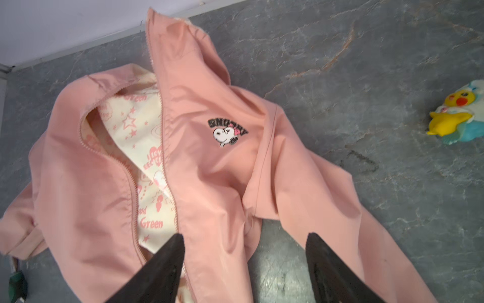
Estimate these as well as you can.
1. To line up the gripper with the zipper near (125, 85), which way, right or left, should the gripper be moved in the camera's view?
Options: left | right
left
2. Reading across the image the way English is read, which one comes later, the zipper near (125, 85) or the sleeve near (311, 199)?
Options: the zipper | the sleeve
the sleeve
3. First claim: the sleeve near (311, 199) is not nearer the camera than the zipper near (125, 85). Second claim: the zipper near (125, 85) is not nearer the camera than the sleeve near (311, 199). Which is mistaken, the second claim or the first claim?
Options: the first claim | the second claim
the first claim
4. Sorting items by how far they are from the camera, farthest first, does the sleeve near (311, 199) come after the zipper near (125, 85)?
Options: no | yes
yes
